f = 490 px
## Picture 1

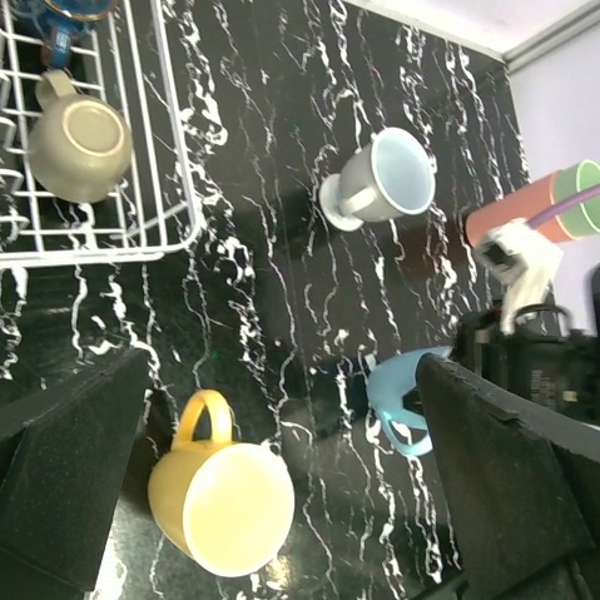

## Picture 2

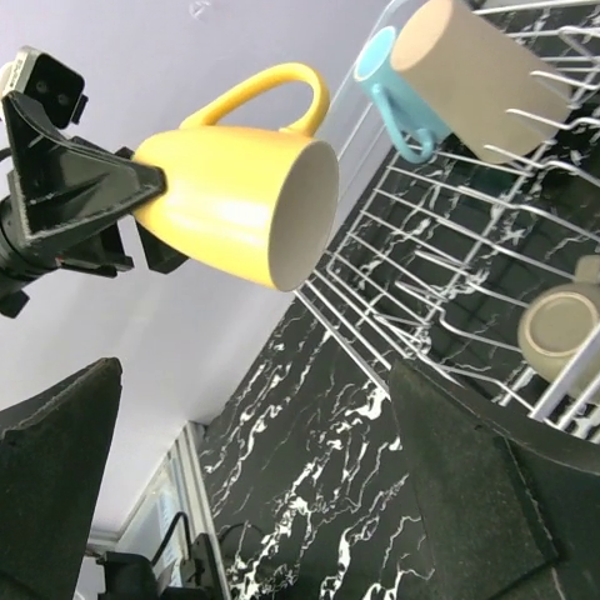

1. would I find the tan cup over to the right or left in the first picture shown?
left
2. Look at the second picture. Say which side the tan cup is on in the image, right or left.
right
